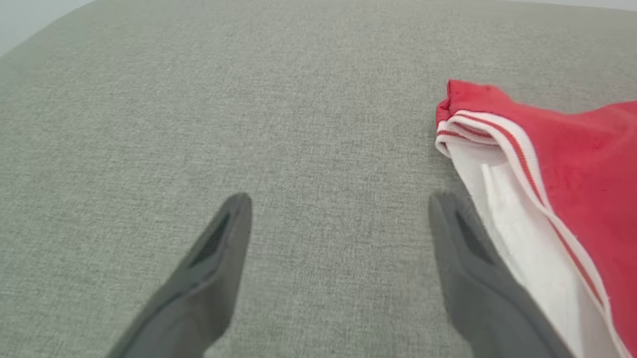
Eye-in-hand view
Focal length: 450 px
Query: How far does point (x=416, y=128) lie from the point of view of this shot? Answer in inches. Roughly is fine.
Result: approx. 9 inches
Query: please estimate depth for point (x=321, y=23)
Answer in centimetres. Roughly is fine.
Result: approx. 36 centimetres
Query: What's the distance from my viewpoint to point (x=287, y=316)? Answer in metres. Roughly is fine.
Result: approx. 0.17 metres
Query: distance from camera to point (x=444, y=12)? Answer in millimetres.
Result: approx. 375 millimetres
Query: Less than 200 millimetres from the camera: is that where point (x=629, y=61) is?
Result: nope
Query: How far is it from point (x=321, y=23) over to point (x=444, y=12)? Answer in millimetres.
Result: approx. 109 millimetres
